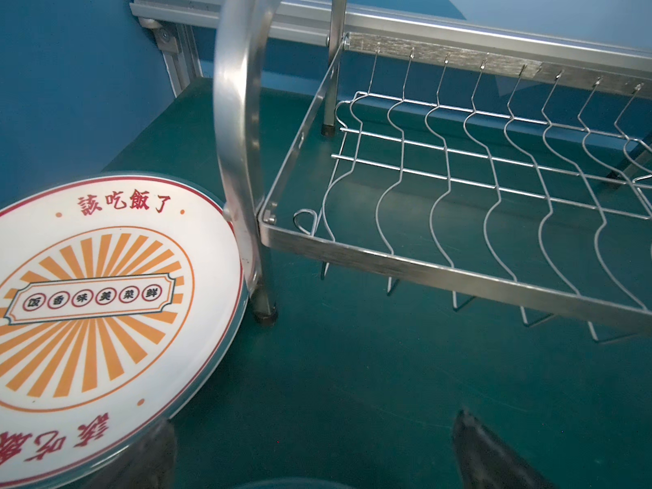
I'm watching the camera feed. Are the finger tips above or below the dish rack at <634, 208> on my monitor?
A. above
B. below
B
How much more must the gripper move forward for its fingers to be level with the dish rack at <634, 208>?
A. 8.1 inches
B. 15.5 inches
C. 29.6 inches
A
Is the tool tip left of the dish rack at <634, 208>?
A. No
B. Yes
B
